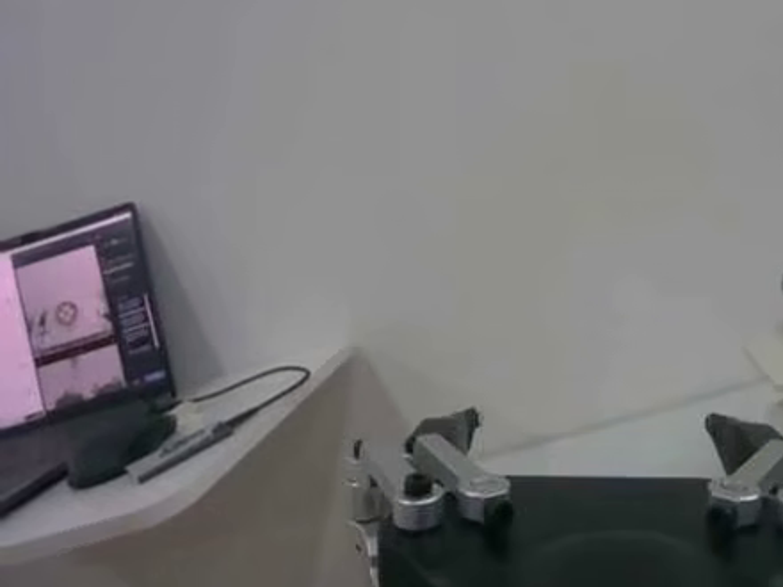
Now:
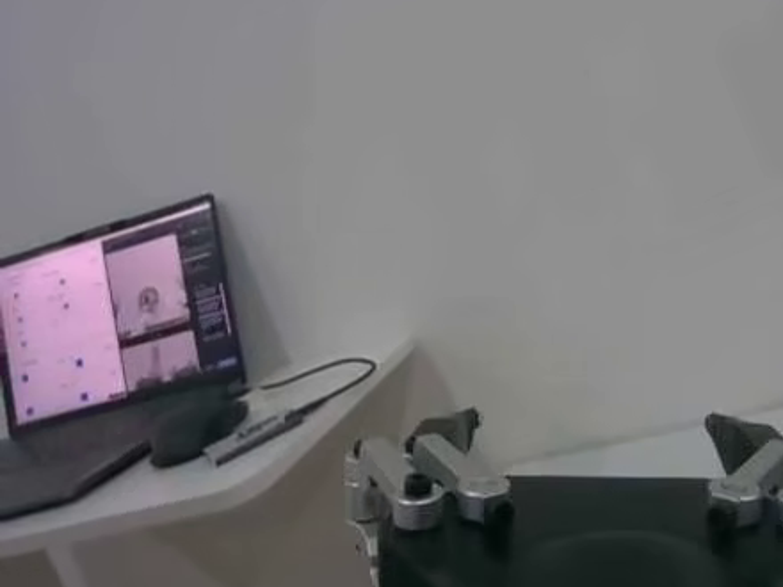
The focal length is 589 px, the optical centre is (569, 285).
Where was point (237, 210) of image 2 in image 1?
[162, 218]
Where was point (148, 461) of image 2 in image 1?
[65, 483]
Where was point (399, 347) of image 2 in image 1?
[337, 354]
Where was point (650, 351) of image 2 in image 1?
[587, 348]
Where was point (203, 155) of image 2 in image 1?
[122, 163]
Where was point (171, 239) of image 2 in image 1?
[89, 250]
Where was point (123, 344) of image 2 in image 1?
[39, 361]
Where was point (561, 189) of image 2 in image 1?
[494, 191]
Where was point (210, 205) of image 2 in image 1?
[132, 214]
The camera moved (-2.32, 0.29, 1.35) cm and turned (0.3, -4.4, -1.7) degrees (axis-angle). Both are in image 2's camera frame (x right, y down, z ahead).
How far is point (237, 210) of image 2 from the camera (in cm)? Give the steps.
Same point in image 1: (162, 218)
Lens distortion: small
With the camera's turn undone = (162, 218) rotated by (-0.3, 4.4, 1.7) degrees = (228, 213)
Shift in x = 228 - 237 = -9 px, too small to triangulate
Estimated depth ≈ 78.7 cm
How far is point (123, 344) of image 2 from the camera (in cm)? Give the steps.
Same point in image 1: (39, 361)
Lens distortion: small
With the camera's turn undone = (39, 361) rotated by (-0.3, 4.4, 1.7) degrees = (114, 345)
Shift in x = 114 - 123 = -9 px, too small to triangulate
Estimated depth ≈ 77.9 cm
